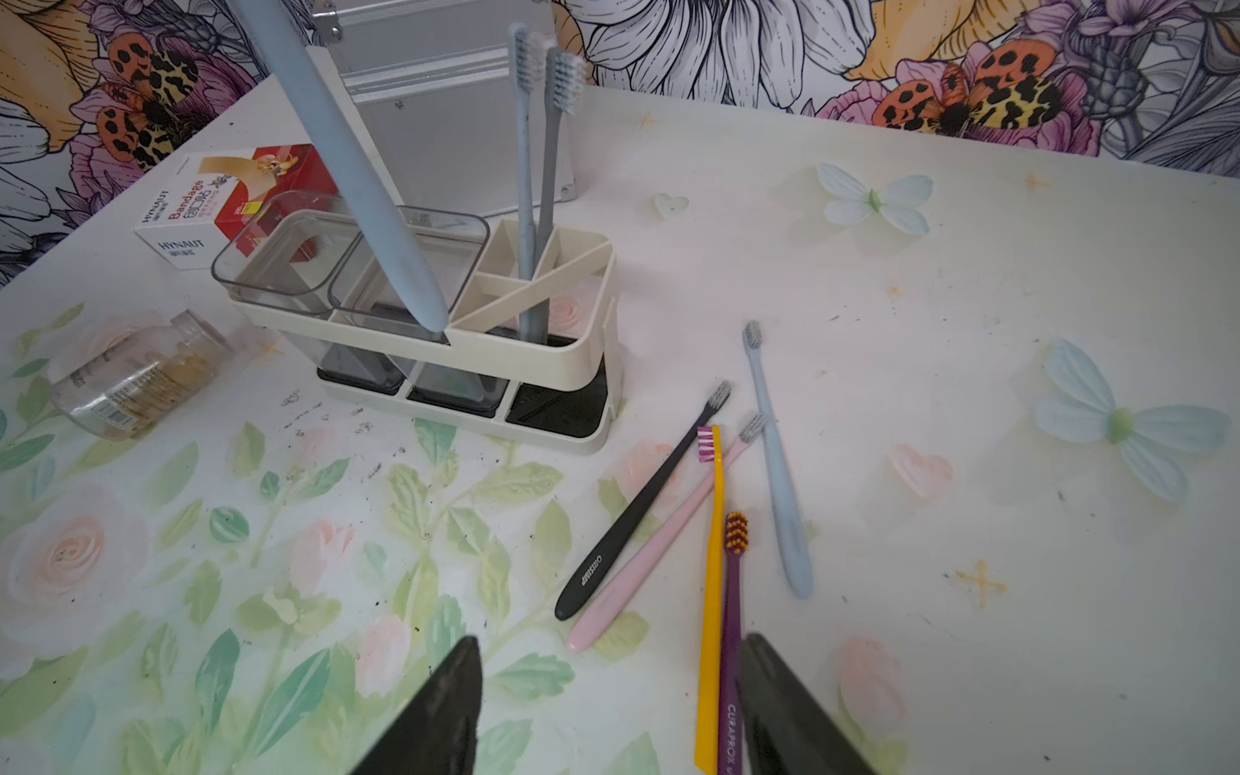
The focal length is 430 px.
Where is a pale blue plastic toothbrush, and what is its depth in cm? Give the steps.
Pixel: (790, 531)
Edges: (750, 321), (802, 598)
Apparent size = √((802 - 750)² + (598 - 321)²) = 282 px
Actual size ≈ 18.4 cm
Depth = focal length · actual size / apparent size = 430 · 18.4 / 282 = 28.1 cm
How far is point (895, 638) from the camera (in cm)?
24.4
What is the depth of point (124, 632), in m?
0.268
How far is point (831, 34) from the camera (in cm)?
43.3
